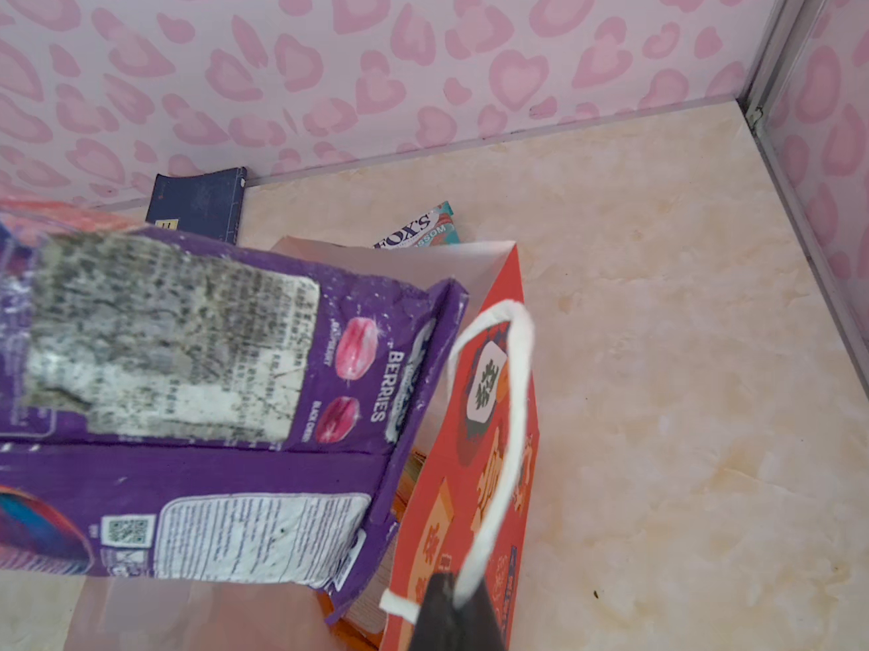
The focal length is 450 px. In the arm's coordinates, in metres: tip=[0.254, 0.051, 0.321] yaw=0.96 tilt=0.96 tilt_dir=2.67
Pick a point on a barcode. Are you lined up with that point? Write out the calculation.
Barcode: pixel (126, 531)
Where the gripper would land if lowered straight down: (521, 593)
Offset right in the picture ≈ -0.090 m
Offset up in the picture ≈ 0.015 m
Picture right, in the arm's axes = (cos(yaw), sin(yaw)) = (cos(0.96), sin(0.96)) = (0.574, 0.819)
Picture up, in the arm's axes = (-sin(yaw), cos(yaw)) = (-0.819, 0.574)
Move = offset right × picture right + offset up × picture up = -0.090 × (0.574, 0.819) + 0.015 × (-0.819, 0.574) = (-0.064, -0.065) m
Goal = tip + move = (0.254, 0.051) + (-0.064, -0.065) = (0.190, -0.014) m
Length of the move = √((-0.064)² + (-0.065)²) = 0.091 m
Lined up (within 0.02 m)? 0.091 ≥ 0.02, so no
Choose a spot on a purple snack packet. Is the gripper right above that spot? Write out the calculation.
Purple snack packet: pixel (171, 421)
Where the gripper would land if lowered straight down: (521, 593)
Offset right in the picture ≈ -0.070 m
Offset up in the picture ≈ 0.038 m
Picture right, in the arm's axes = (cos(yaw), sin(yaw)) = (cos(0.96), sin(0.96)) = (0.574, 0.819)
Picture up, in the arm's axes = (-sin(yaw), cos(yaw)) = (-0.819, 0.574)
Move = offset right × picture right + offset up × picture up = -0.070 × (0.574, 0.819) + 0.038 × (-0.819, 0.574) = (-0.071, -0.036) m
Goal = tip + move = (0.254, 0.051) + (-0.071, -0.036) = (0.183, 0.015) m
Length of the move = √((-0.071)² + (-0.036)²) = 0.080 m
Lined up (within 0.02 m)? 0.080 ≥ 0.02, so no
